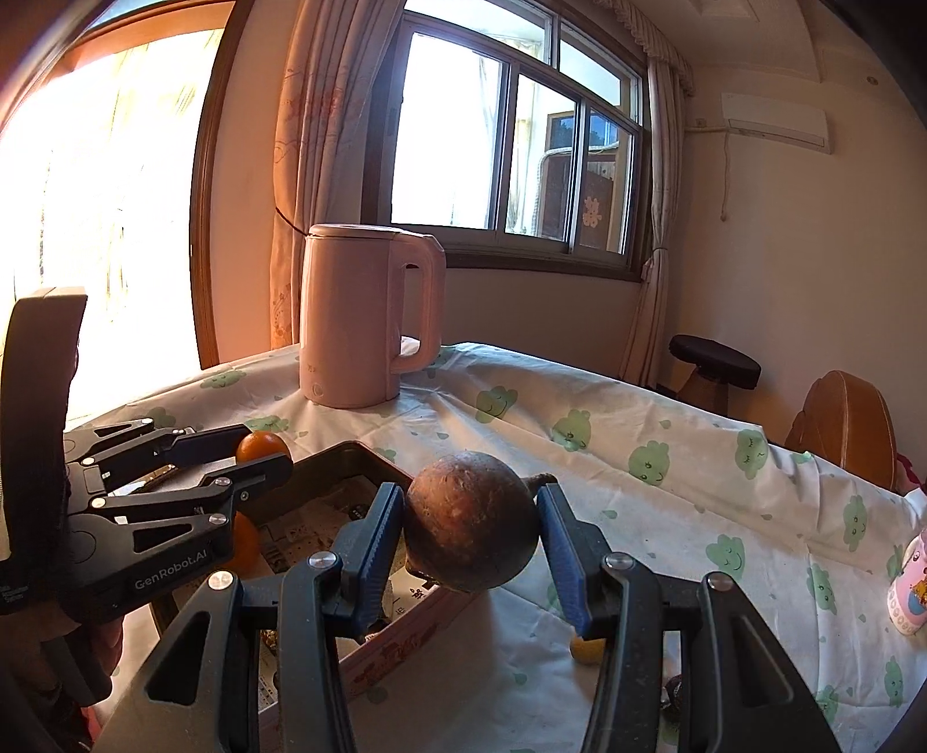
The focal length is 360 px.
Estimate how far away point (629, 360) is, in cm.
219.0
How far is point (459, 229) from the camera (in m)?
1.276
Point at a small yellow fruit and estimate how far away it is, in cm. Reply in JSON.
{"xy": [587, 652], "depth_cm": 15.3}
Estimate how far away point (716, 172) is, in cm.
158.0
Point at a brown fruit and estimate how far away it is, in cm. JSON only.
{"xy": [471, 526], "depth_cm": 9.7}
